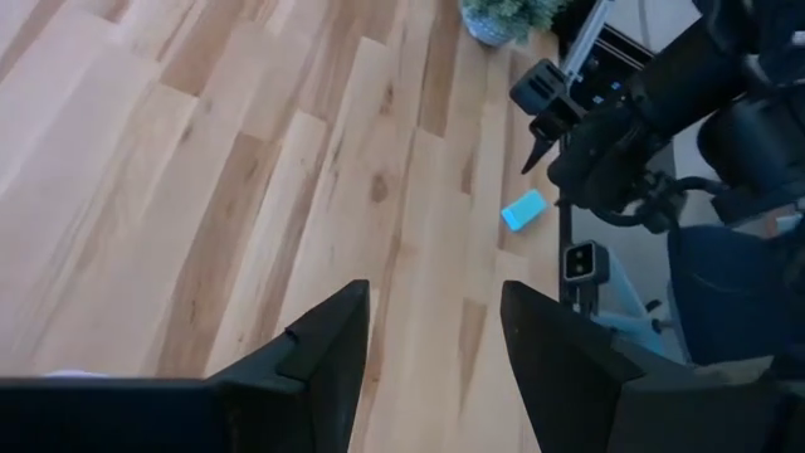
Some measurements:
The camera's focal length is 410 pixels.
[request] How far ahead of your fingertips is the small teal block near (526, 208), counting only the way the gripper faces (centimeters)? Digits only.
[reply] 39.3
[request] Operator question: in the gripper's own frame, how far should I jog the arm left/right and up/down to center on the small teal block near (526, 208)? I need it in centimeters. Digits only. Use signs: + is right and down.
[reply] 14.0, 9.3
